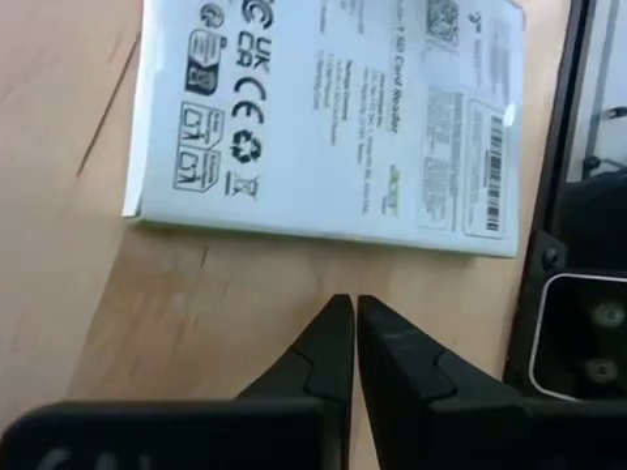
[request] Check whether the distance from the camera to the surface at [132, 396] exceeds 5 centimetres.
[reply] Yes
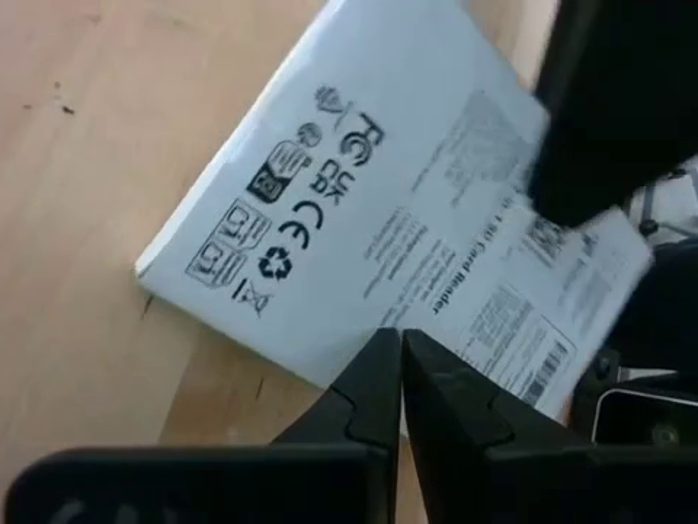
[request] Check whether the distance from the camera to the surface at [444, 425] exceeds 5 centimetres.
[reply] Yes
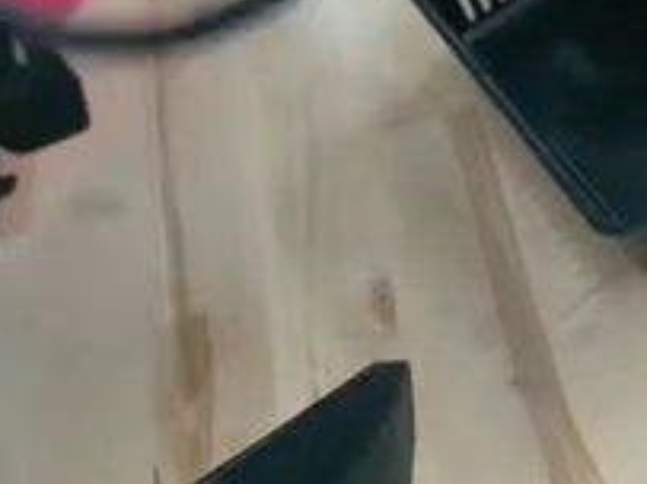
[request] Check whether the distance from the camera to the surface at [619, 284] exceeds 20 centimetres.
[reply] Yes
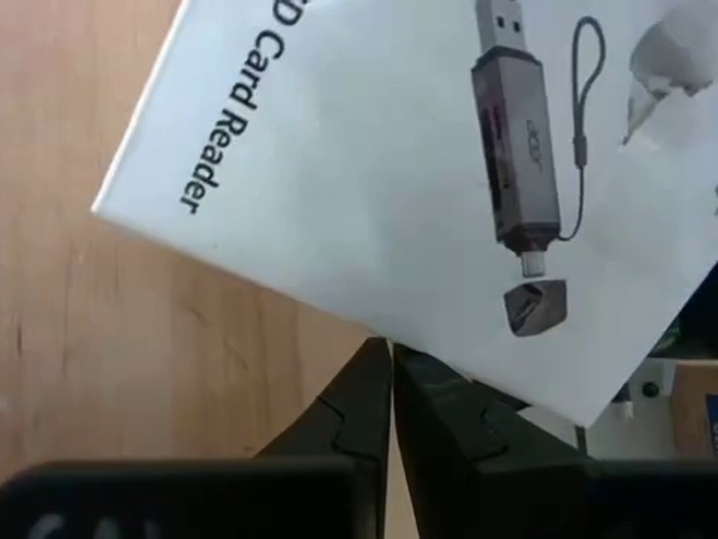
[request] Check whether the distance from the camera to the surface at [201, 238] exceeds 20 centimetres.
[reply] No
